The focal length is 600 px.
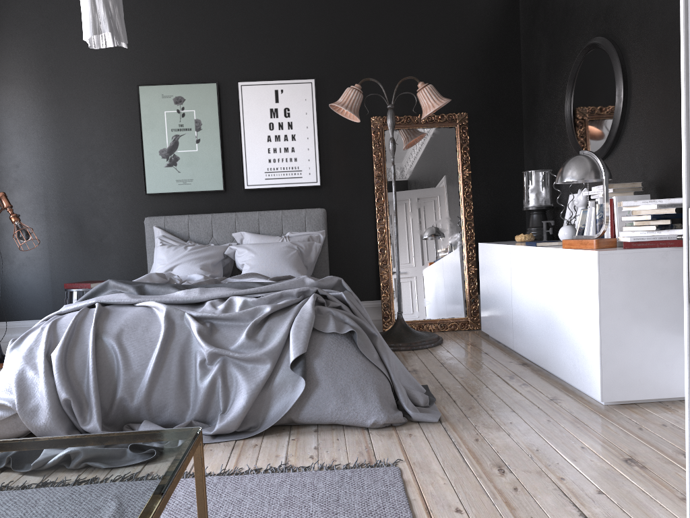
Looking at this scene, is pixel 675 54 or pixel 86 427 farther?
pixel 675 54

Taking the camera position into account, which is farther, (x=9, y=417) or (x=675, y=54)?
(x=675, y=54)

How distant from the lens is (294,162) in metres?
5.99

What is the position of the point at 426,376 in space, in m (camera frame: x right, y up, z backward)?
(0.58, -0.75, -4.27)

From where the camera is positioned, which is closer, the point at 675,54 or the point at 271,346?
the point at 271,346

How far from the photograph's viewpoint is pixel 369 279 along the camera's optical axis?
616cm

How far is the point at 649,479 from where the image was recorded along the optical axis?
242 cm

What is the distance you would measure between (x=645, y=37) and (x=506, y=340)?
2429 mm

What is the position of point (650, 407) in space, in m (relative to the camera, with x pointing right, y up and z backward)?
(1.70, -0.76, -3.33)

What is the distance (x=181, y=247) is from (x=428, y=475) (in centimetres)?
360

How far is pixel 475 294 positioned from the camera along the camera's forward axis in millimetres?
6033

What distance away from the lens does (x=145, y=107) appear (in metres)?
5.89

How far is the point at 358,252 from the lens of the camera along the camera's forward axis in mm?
6136

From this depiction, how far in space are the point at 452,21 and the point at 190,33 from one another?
2.62 m

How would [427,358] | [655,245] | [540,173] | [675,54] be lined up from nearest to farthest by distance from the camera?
[655,245]
[675,54]
[427,358]
[540,173]

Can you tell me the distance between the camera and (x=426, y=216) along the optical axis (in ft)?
19.8

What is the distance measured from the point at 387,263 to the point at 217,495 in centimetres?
379

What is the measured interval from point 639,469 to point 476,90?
4454 millimetres

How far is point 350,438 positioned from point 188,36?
14.9 feet

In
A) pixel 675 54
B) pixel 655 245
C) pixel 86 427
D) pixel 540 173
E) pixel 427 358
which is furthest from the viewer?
pixel 540 173

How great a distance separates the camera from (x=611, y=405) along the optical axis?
3.40 metres

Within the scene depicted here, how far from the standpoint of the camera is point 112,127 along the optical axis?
19.5 feet

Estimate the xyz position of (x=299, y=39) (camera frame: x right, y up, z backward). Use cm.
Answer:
(-45, 231, -597)
